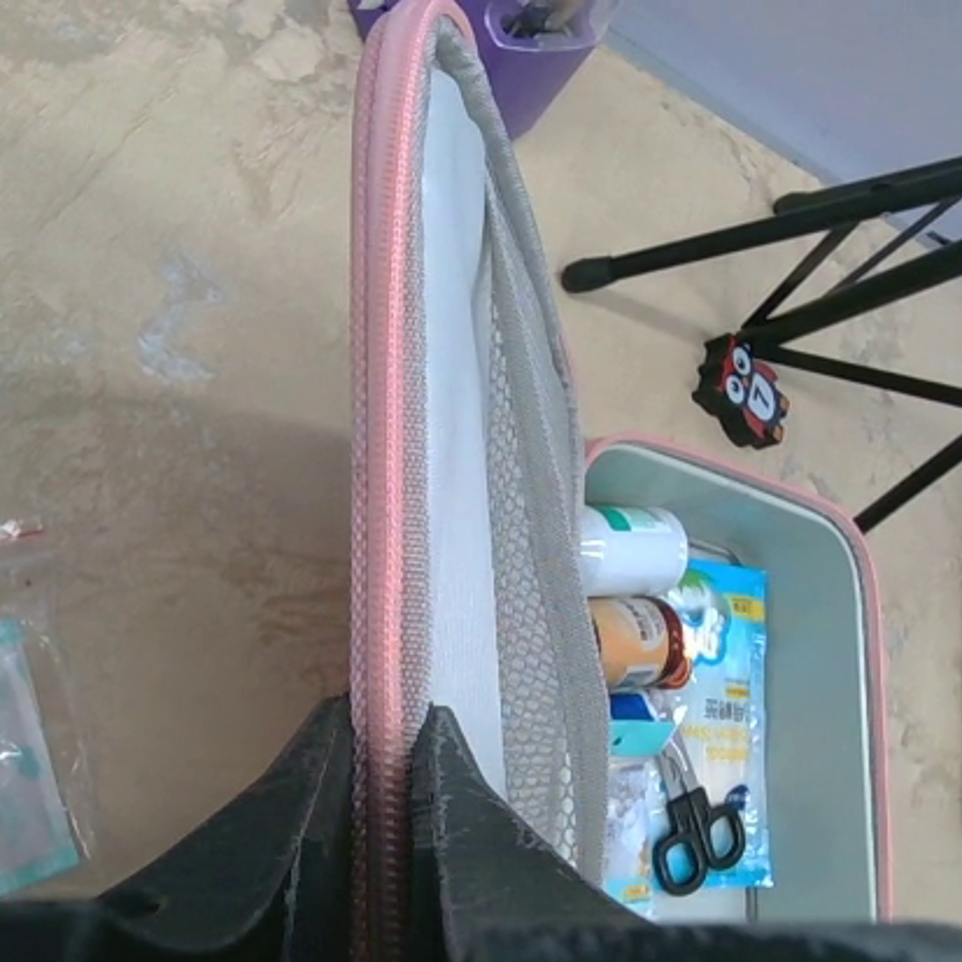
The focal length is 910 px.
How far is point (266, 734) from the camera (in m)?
0.36
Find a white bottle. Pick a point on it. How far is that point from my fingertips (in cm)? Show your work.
Where the fingertips would meet: at (386, 716), depth ~ 14.8 cm
White bottle: at (637, 548), depth ~ 42.9 cm
Forward = object depth - fingertip depth = 42.9 - 14.8 = 28.1 cm
Right of the fingertips ~ 10.3 cm
Down from the fingertips ~ -3.3 cm
Total distance = sqrt(forward**2 + right**2 + down**2) = sqrt(28.1**2 + 10.3**2 + (-3.3)**2) = 30.1 cm
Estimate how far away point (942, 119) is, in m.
0.68
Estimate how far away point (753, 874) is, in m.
0.49
